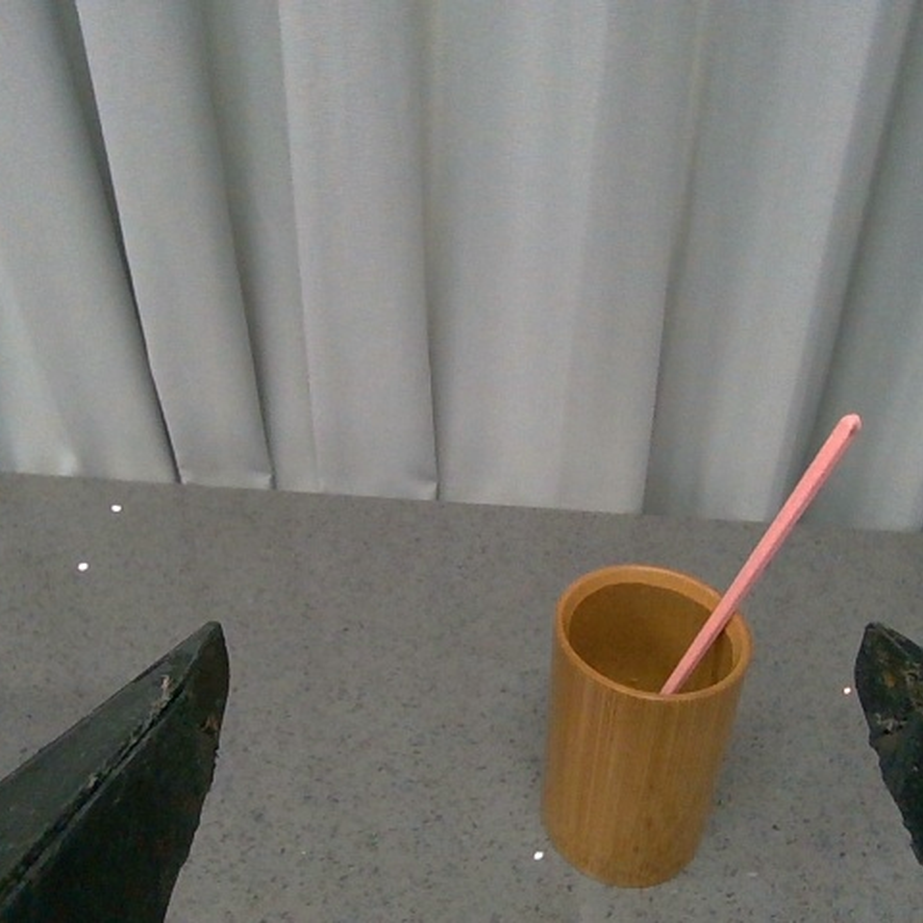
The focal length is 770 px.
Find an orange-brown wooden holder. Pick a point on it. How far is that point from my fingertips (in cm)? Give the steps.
Where the fingertips would meet: at (524, 642), depth ≈ 10.0 cm
Orange-brown wooden holder: at (641, 723), depth ≈ 30.2 cm
Ahead = object depth - fingertip depth = 30.2 - 10.0 = 20.2 cm
Right of the fingertips ≈ 6.2 cm
Down from the fingertips ≈ 7.8 cm
Straight-line distance = sqrt(ahead^2 + right^2 + down^2) = sqrt(20.2^2 + 6.2^2 + 7.8^2) = 22.5 cm
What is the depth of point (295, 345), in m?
0.599
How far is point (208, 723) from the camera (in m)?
0.093
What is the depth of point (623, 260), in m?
0.521
